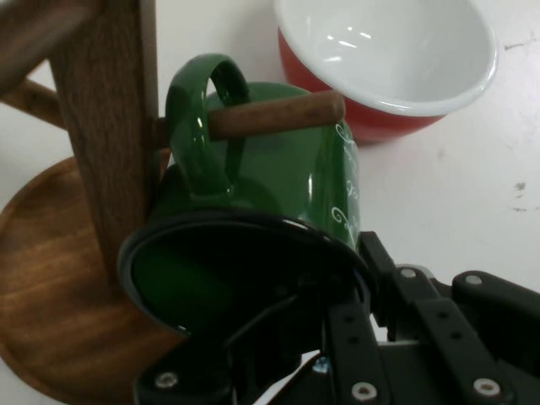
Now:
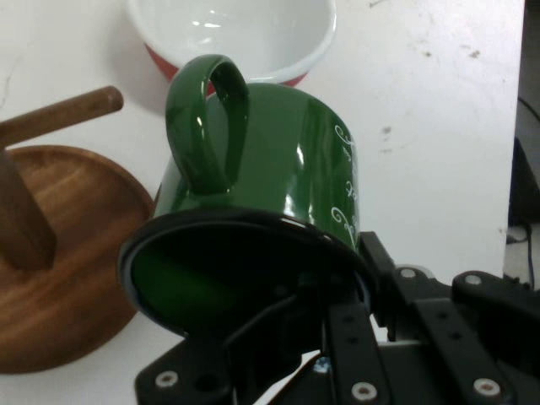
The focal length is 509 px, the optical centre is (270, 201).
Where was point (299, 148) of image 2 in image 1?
moved
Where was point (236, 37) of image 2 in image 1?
[369, 60]
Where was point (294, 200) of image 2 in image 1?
moved
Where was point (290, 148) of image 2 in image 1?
moved
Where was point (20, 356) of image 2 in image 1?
[100, 379]
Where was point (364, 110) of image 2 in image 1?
[497, 160]
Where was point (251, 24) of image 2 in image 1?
[388, 49]
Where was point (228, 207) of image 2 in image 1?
moved
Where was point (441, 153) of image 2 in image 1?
out of view
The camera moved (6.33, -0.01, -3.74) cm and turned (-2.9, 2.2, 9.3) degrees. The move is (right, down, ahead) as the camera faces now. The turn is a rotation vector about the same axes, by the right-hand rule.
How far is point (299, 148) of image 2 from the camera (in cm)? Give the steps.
Same point in image 1: it moved, so can't triangulate
Depth by eye ≈ 16.8 cm
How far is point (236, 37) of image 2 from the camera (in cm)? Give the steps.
Same point in image 1: (369, 60)
Lens distortion: small
Corrected for the turn = (369, 60) rotated by (2.9, -2.2, -9.3) degrees = (324, 20)
Disparity in x = 324 − 236 = 88 px
Pixels from centre = 324 − 270 = 54 px
Depth = (focal length × move right − pixels from centre × move ahead) / disparity = (509 × 6.33 − 54 × (-3.74)) / 88 = (3221.97 − (-201.96)) / 88 = 3423.93 / 88 = 38.9 cm
